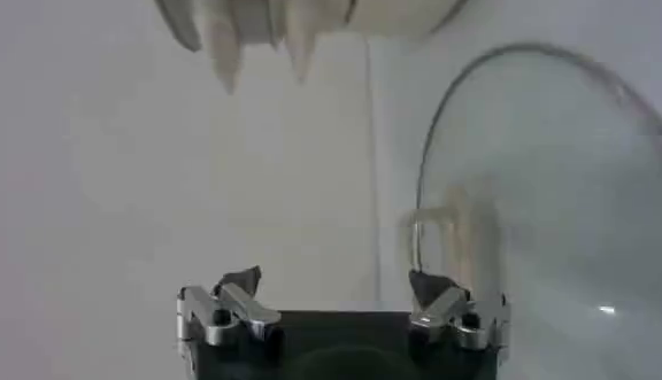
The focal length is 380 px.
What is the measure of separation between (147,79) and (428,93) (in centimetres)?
41.5

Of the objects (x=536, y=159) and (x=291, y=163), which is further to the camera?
(x=291, y=163)

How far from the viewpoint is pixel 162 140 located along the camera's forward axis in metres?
0.557

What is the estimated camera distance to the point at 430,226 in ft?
1.226

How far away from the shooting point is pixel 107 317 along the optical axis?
1.856ft

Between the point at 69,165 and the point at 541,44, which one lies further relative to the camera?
the point at 69,165

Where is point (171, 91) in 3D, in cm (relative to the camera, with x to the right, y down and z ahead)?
(-23.8, -14.8, 55.3)

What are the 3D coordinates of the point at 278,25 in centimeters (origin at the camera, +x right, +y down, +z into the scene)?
(-3.5, -10.9, 24.8)

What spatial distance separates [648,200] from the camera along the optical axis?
16.2 cm

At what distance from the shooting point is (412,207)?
0.438 metres

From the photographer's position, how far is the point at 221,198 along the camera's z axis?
0.574 m

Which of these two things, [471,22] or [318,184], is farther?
[318,184]

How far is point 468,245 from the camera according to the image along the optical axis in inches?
12.35

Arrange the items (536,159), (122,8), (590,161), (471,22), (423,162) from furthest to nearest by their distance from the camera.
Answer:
(122,8), (423,162), (471,22), (536,159), (590,161)

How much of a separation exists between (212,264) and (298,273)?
0.439 feet

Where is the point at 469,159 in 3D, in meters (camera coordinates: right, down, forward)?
(0.108, -0.024, 0.299)

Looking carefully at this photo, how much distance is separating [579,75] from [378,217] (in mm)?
422

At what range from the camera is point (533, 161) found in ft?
0.745

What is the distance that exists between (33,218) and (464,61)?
615 millimetres

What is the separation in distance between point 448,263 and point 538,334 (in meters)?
0.101

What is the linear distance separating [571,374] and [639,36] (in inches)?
6.99

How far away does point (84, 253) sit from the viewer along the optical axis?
0.556 metres

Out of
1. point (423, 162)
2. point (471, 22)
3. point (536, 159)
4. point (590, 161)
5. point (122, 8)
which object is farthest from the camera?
point (122, 8)
